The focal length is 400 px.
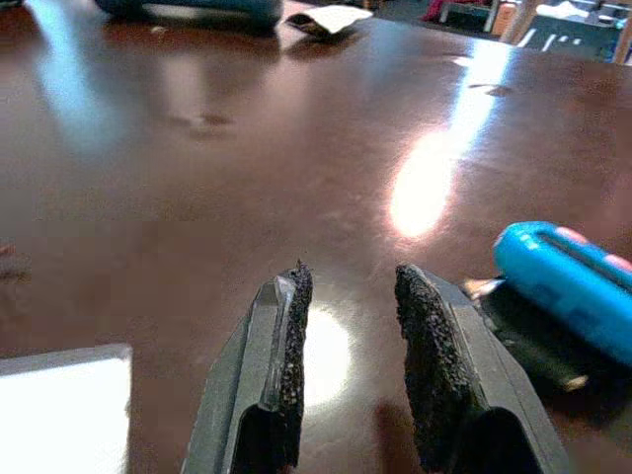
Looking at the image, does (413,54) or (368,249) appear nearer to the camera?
(368,249)

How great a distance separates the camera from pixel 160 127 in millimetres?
245

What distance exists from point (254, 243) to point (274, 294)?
8.4 centimetres

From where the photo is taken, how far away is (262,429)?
2.69 inches

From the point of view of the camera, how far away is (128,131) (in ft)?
0.776

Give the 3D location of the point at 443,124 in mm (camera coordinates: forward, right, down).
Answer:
(281, 89, -75)

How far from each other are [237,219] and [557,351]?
0.133 m

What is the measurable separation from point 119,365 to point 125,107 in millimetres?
197

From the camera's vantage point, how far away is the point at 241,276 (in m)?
0.155

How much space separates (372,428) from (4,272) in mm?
141

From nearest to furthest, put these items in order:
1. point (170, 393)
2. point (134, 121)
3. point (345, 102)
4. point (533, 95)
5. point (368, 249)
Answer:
1. point (170, 393)
2. point (368, 249)
3. point (134, 121)
4. point (345, 102)
5. point (533, 95)

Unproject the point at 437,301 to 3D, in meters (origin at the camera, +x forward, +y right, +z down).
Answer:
(0.089, 0.027, 0.015)

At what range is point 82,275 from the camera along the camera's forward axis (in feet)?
0.488

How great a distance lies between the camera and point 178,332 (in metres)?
0.134

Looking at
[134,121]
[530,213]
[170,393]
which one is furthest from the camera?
[134,121]

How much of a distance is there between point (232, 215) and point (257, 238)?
1.9cm

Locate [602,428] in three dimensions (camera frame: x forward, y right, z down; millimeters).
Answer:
(121, 87, 59)

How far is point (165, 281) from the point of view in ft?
0.491

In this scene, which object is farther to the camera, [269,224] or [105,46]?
[105,46]

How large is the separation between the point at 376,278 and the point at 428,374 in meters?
0.079

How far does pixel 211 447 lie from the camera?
0.061 meters

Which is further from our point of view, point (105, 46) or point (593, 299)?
point (105, 46)

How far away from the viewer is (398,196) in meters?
0.208
